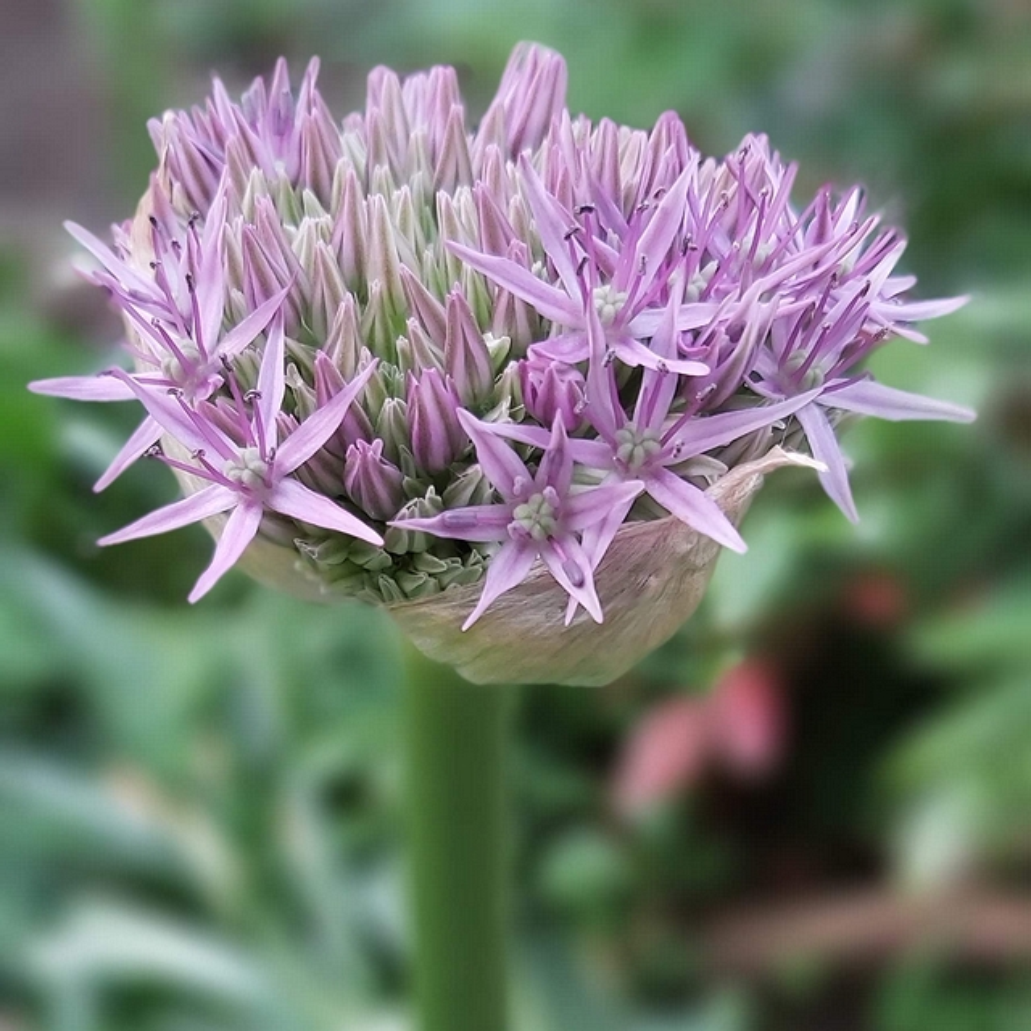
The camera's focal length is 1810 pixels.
Query: Compared with the thick green stalk at 458,844, is pixel 203,332 closer to the camera? True or false?
Result: True.
Query: At what distance from the camera does the star-shaped purple floret at 656,435 appear?
Result: 5.5 inches.
Query: Checking: how far is the purple petal at 211,271 from my camera right now?
Result: 5.8 inches.
Query: Straight-line distance, the purple petal at 211,271 to the star-shaped purple floret at 656,435?
Result: 1.5 inches.
Query: Which lies at a shorter distance from the camera: pixel 448,751 or the narrow pointed petal at 728,427?
Result: The narrow pointed petal at 728,427.
Query: Depth of pixel 390,236 from the viewer?
Result: 5.8 inches.
Query: Camera distance of pixel 376,124?
Result: 6.4 inches.
Query: In three-dimensional space, how far apart are the narrow pointed petal at 728,427 and pixel 376,124?
Result: 1.8 inches.
